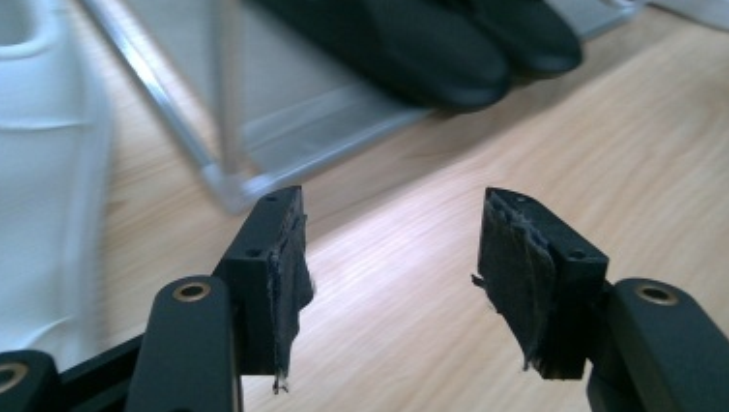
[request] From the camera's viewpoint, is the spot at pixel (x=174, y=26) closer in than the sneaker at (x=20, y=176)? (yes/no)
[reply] No
